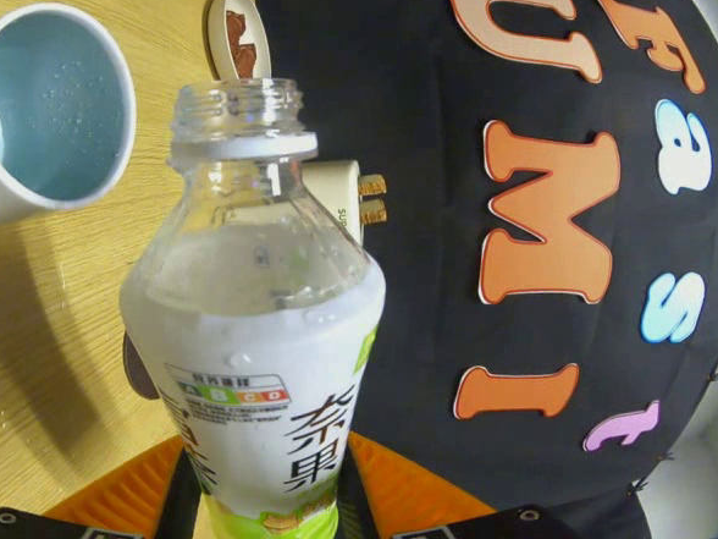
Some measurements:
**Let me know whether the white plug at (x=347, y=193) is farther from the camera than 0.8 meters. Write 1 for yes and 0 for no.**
0

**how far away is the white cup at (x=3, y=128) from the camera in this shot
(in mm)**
About 150 millimeters

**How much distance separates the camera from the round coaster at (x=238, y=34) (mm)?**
About 480 millimeters

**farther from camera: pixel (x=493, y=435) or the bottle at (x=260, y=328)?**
Pixel (x=493, y=435)

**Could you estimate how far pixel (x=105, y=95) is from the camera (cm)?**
About 15.2 centimeters

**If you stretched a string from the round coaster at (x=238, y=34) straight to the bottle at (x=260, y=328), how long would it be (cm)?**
About 60.1 centimeters

